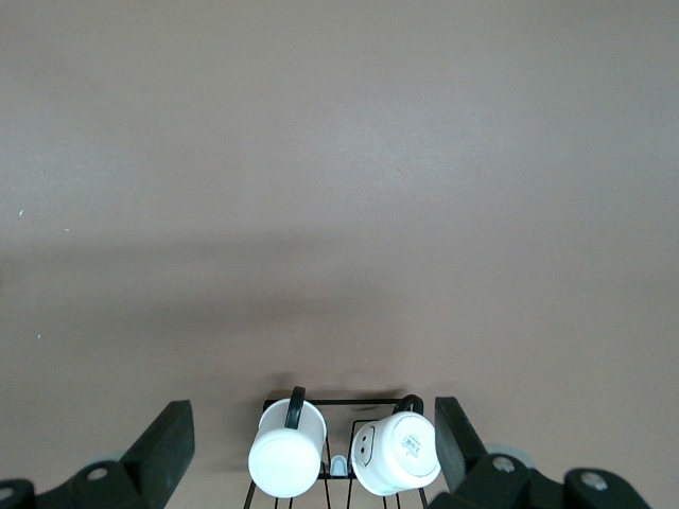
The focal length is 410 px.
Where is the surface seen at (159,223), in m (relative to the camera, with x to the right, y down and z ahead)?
(-0.262, -0.047, 0.588)

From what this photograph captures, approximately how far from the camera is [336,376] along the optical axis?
0.626 metres

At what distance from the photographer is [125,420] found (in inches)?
24.97

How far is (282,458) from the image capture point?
0.462 meters

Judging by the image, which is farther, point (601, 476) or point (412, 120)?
point (412, 120)

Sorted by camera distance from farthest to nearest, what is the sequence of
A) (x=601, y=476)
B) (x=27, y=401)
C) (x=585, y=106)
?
(x=27, y=401) → (x=585, y=106) → (x=601, y=476)

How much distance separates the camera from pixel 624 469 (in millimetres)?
655

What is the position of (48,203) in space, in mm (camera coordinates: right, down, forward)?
(-420, -76, 581)

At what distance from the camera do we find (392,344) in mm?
619

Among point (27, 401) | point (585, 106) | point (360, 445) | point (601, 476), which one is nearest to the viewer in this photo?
point (601, 476)

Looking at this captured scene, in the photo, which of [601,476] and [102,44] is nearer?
[601,476]

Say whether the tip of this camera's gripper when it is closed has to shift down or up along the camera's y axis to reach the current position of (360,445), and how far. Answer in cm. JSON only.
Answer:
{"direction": "down", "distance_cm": 18.4}

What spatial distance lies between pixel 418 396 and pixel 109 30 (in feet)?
2.229

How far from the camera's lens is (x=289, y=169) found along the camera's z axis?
57.7 cm

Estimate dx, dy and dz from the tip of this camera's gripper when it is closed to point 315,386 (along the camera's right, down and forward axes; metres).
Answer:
(-0.030, 0.140, 0.464)

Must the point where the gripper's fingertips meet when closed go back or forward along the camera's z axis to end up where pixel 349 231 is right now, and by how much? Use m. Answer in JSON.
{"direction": "forward", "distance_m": 0.428}

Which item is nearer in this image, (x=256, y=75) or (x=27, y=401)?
(x=256, y=75)

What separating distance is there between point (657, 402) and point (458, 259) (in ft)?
1.297

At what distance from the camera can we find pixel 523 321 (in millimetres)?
615

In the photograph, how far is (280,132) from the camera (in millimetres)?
569

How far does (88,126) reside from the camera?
56.5cm

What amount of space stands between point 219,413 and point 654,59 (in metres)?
0.805

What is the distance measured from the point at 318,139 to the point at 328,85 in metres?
0.073

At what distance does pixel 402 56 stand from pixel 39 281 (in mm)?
613

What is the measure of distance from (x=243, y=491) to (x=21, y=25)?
0.744 m

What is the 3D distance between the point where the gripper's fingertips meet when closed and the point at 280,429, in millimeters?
349

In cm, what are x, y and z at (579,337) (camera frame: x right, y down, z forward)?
(36.1, 12.4, 61.9)
